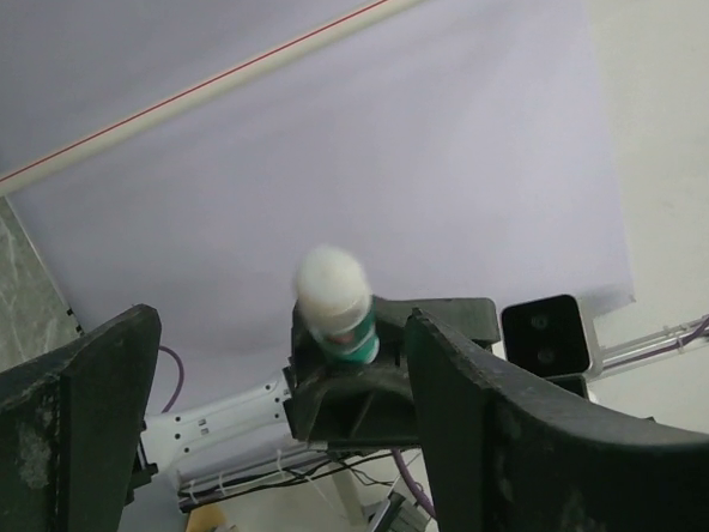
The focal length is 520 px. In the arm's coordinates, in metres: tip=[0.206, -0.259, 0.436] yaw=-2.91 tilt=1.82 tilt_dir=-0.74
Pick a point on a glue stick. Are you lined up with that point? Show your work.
Glue stick: at (331, 282)
Going straight down, the gripper lands: left of the picture
Error right in the picture ≈ -0.011 m (measured in the arm's xy plane; from this camera angle, the point appears right of the landing spot)
Error up in the picture ≈ -0.024 m
Picture right, in the arm's axes = (cos(yaw), sin(yaw)) = (cos(-2.91), sin(-2.91)) = (-0.973, -0.230)
Picture up, in the arm's axes = (-sin(yaw), cos(yaw)) = (0.230, -0.973)
Move = error right * picture right + error up * picture up = -0.011 * (-0.973, -0.230) + (-0.024) * (0.230, -0.973) = (0.005, 0.026) m
Goal = tip + move = (0.206, -0.259) + (0.005, 0.026) = (0.211, -0.233) m
Distance to move = sqrt(0.005^2 + 0.026^2) = 0.026 m
Lined up (within 0.02 m)? 0.026 >= 0.02, so no
